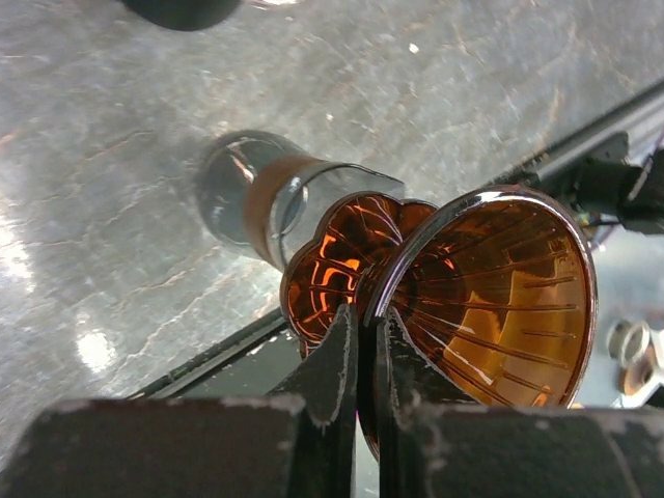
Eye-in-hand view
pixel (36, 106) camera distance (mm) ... 264
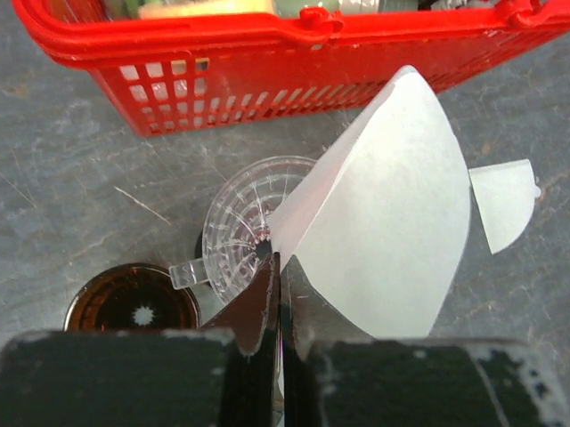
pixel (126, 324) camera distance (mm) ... 381
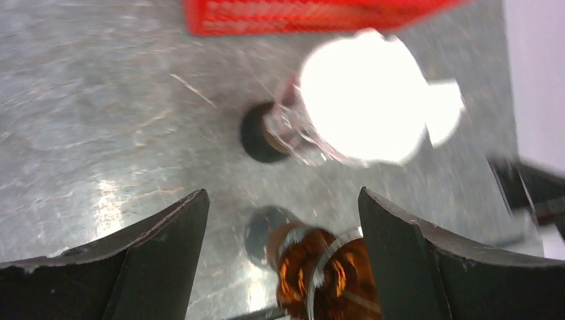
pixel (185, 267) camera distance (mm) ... 115
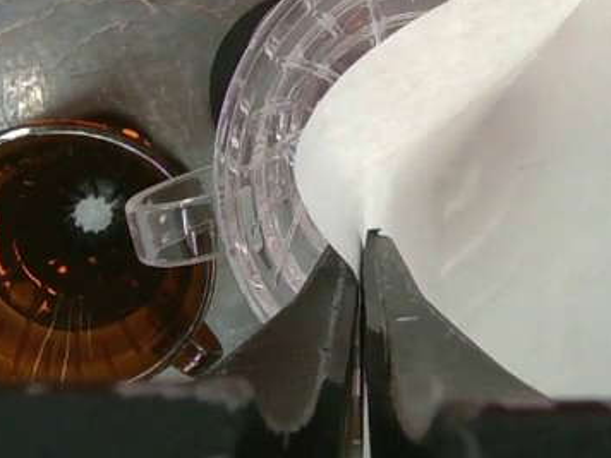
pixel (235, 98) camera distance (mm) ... 149
